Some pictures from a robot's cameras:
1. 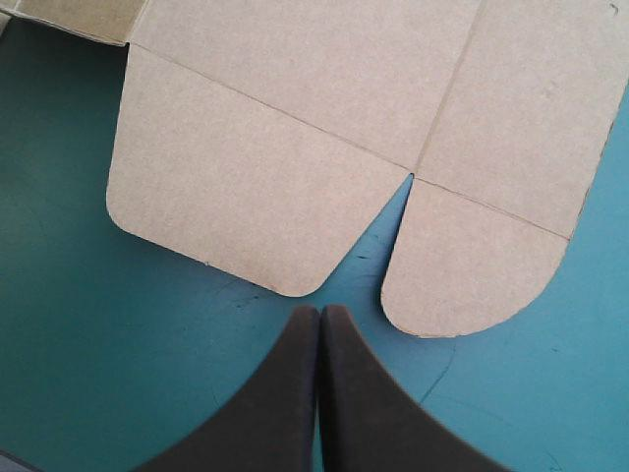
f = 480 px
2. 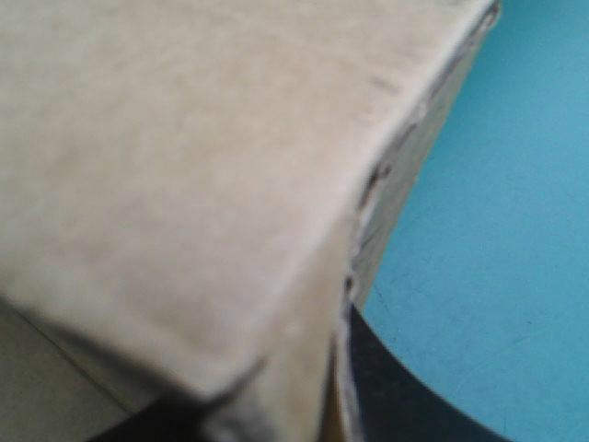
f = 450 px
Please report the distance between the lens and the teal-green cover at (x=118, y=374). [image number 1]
It's 28.3 cm away.

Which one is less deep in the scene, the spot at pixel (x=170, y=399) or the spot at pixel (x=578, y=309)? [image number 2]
I'd say the spot at pixel (x=170, y=399).

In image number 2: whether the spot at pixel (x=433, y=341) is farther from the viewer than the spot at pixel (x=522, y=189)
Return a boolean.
False

